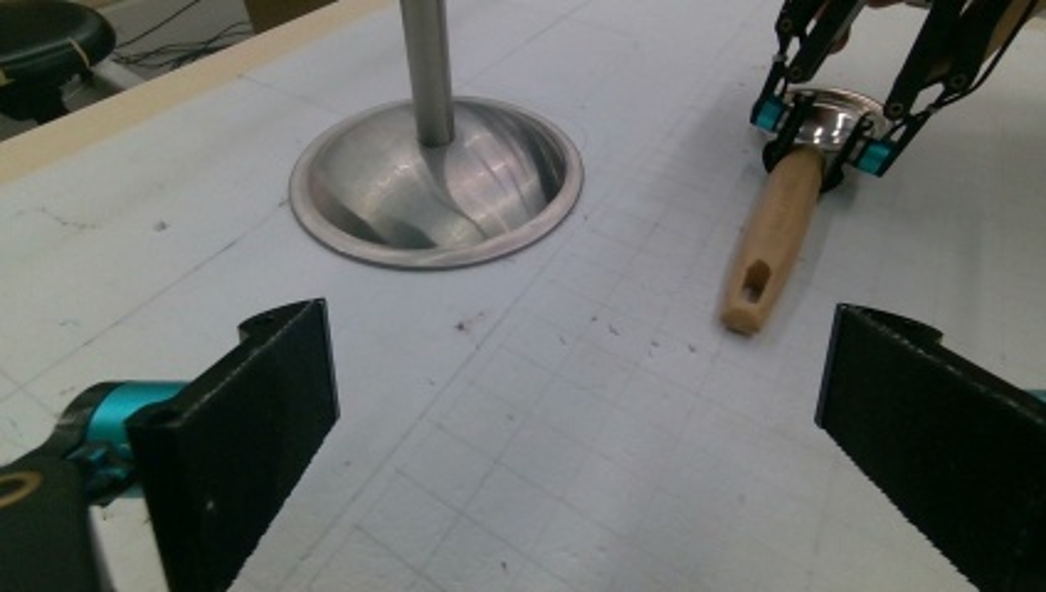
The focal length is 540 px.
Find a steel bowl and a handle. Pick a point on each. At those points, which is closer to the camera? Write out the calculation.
Steel bowl: pixel (830, 119), depth ≈ 27.6 cm
Handle: pixel (773, 242), depth ≈ 23.1 cm
Depths: 23.1 < 27.6
Closer to the camera: handle
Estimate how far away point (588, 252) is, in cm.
24.6
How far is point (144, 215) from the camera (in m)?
0.254
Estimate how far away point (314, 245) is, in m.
0.243
